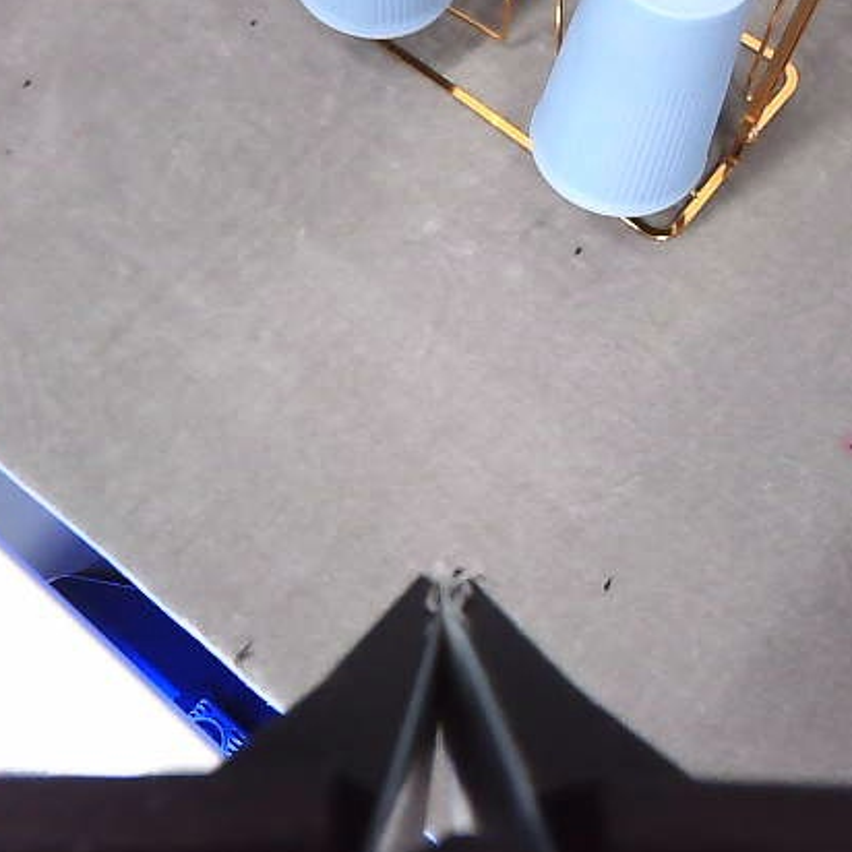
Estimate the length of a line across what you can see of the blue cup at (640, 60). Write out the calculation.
Actual size ~ 6.7 cm
Opposite edges: (565, 39), (726, 85)
Apparent size = sqrt((726 - 565)**2 + (85 - 39)**2) = 167 px
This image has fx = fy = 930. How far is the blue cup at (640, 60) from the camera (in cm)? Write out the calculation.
Depth = focal length * actual size / apparent size = 930 * 6.7 / 167 = 37.3 cm
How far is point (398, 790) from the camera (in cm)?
8.8
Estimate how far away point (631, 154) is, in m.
0.387
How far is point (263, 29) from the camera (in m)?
0.496
